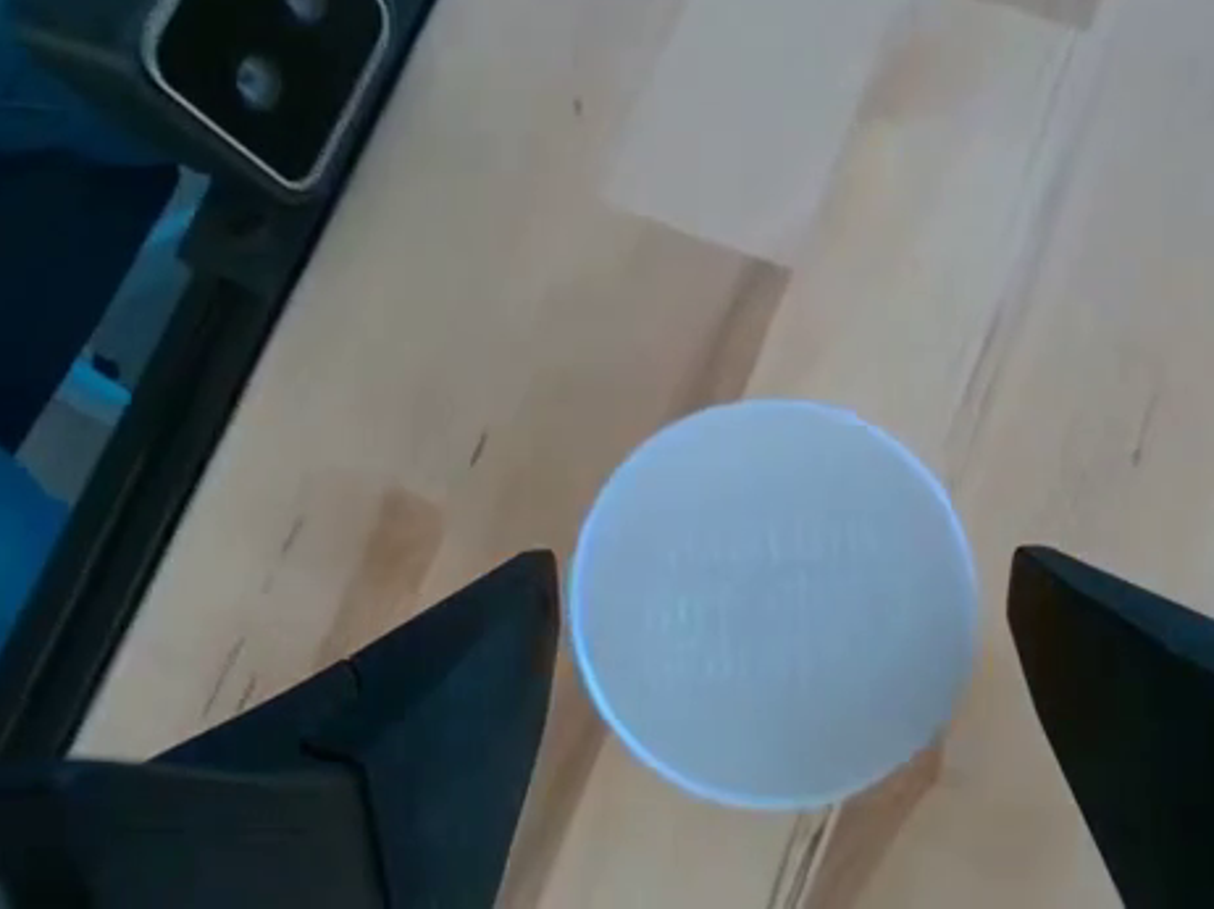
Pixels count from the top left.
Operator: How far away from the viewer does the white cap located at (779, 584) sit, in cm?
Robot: Approximately 9.7 centimeters.
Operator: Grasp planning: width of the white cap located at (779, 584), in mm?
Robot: Approximately 46 millimeters.
